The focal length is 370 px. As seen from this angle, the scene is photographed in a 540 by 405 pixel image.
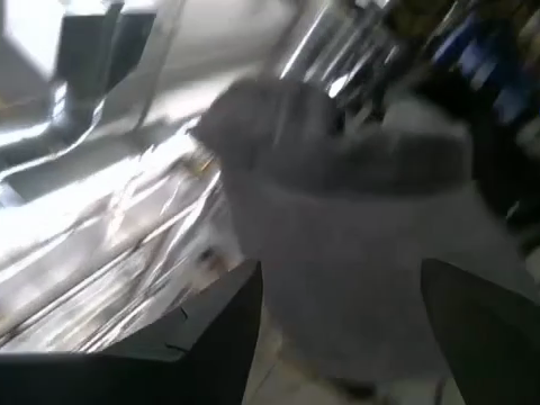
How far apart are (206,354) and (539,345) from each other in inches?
2.20

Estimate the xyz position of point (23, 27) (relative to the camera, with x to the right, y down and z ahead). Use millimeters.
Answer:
(-975, -694, 1537)

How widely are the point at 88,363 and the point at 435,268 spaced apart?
0.269ft

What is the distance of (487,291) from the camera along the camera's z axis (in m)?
0.074

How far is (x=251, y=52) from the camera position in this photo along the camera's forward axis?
350.6cm

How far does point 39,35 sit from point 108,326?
2.573 meters

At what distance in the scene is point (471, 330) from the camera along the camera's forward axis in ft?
0.242

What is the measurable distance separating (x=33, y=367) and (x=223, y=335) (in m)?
0.040

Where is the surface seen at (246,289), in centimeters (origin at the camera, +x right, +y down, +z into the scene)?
(-0.5, 2.1, 8.8)

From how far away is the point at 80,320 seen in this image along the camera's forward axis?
315.9 cm

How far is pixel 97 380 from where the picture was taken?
3.9 cm

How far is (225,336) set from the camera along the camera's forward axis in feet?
0.246

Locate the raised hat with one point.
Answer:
[347, 169]

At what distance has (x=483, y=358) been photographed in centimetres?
7.0

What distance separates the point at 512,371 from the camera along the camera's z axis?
2.41 inches
